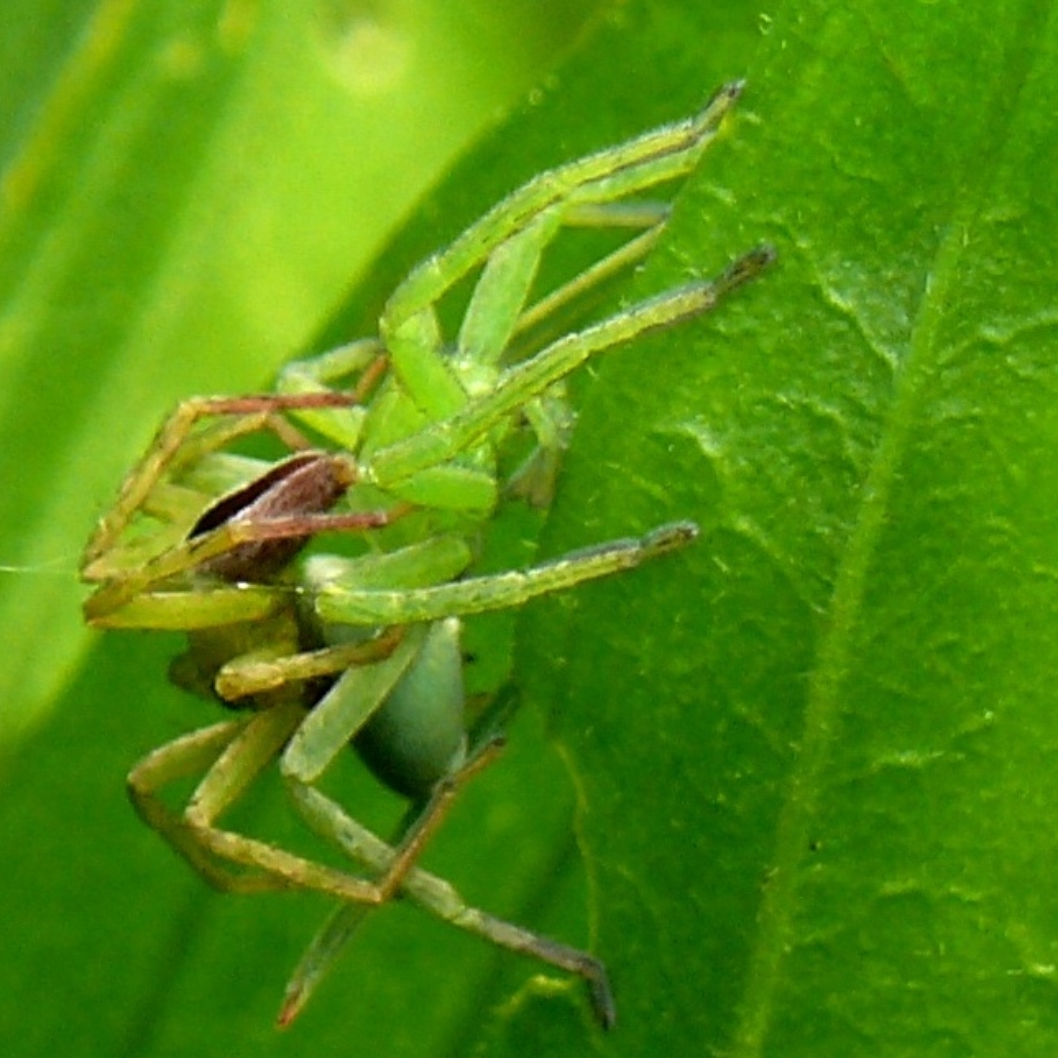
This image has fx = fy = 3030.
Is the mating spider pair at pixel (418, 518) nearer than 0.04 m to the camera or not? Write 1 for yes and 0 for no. 0
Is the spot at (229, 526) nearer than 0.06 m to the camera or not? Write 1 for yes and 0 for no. 0
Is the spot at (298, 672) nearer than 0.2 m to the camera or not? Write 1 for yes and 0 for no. 1
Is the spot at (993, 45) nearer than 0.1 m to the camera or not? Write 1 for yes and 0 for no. 1
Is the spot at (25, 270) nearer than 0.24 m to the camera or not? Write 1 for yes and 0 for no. 1
